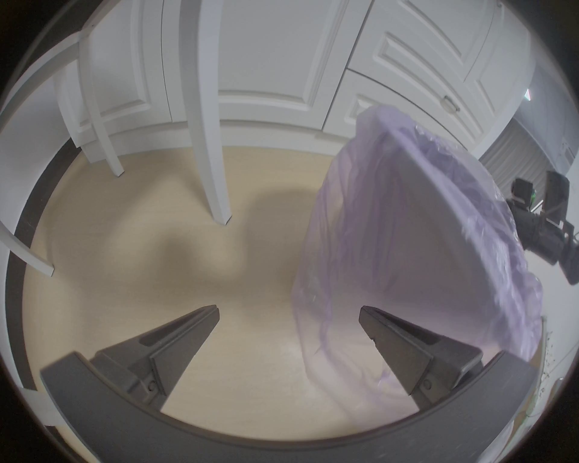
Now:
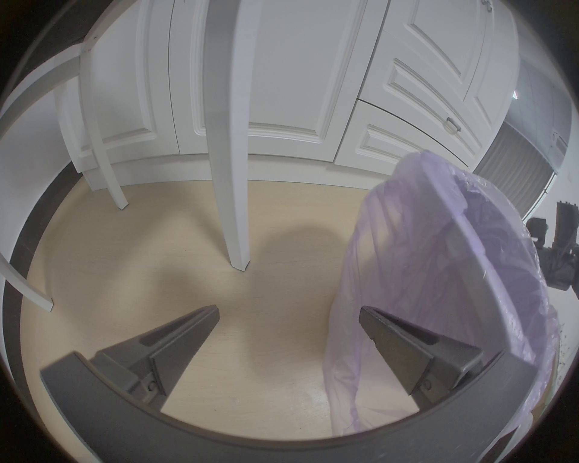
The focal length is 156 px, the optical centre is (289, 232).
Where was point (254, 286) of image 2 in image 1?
[233, 238]
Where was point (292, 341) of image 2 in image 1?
[264, 290]
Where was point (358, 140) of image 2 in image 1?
[347, 109]
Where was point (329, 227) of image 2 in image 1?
[312, 191]
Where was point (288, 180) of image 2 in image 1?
[277, 146]
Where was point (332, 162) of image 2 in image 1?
[321, 130]
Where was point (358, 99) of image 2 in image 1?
[347, 69]
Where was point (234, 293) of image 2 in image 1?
[215, 244]
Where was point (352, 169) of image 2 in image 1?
[341, 138]
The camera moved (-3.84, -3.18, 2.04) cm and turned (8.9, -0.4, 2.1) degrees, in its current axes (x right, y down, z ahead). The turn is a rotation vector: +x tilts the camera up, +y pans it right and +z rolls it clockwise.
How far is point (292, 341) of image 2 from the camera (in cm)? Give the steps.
In image 1: (264, 290)
Lens distortion: too large to triangulate
Estimated depth ≈ 20.2 cm
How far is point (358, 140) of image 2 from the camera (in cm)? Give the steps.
In image 1: (347, 109)
Lens distortion: too large to triangulate
Estimated depth ≈ 36.2 cm
